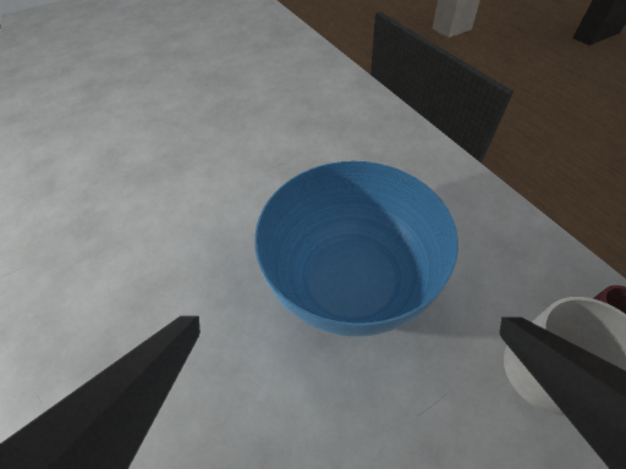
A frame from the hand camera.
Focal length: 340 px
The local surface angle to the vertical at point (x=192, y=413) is 90°.
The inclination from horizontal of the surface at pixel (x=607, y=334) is 89°.
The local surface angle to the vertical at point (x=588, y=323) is 1°.
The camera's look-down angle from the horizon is 54°.
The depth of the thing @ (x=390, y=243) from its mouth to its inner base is 8.7 centimetres.
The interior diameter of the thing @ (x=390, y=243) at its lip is 17.5 centimetres.
